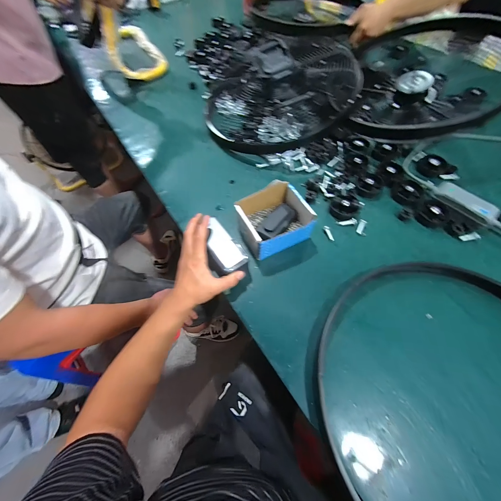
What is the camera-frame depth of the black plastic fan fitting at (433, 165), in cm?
59.0
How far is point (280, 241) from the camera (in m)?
0.442
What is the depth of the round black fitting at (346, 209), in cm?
52.4
